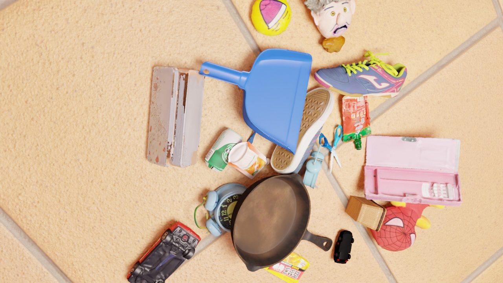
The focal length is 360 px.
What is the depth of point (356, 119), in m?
0.91
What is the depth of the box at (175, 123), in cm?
79.9
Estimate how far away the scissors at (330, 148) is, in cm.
92.7
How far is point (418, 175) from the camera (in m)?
0.91
